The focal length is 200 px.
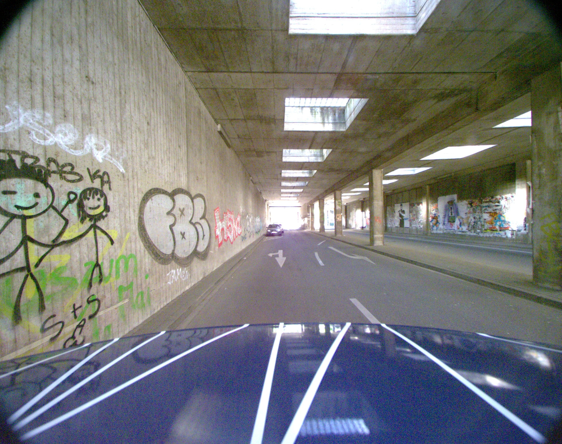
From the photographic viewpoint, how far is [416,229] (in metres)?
19.5

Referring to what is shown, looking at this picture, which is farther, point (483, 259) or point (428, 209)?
point (428, 209)

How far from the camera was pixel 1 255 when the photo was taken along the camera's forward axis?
1.49 m

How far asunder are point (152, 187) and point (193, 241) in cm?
176

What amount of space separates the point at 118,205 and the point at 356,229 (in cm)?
3527

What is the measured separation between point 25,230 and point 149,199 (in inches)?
64.8

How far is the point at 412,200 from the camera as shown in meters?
20.1

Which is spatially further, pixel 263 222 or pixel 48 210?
pixel 263 222

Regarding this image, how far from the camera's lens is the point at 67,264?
1.98 meters

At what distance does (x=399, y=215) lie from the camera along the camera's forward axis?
2218 cm

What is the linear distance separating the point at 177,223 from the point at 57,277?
7.45 feet

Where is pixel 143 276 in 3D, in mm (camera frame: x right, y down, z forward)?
(-2143, 812, 3052)

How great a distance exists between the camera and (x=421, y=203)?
18.7 metres

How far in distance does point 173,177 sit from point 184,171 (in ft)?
1.56

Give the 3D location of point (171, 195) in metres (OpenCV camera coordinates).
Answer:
(-2.19, -0.57, 3.92)

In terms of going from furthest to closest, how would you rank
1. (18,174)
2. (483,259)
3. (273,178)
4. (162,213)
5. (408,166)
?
1. (273,178)
2. (408,166)
3. (483,259)
4. (162,213)
5. (18,174)

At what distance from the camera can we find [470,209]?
13.9 m

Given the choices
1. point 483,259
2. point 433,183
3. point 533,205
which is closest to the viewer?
point 533,205

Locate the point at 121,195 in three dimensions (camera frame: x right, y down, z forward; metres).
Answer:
(-2.17, -0.40, 2.67)

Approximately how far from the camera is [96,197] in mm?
2286

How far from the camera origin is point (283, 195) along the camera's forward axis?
26157 millimetres

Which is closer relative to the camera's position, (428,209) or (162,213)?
(162,213)

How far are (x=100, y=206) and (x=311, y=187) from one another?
1756cm
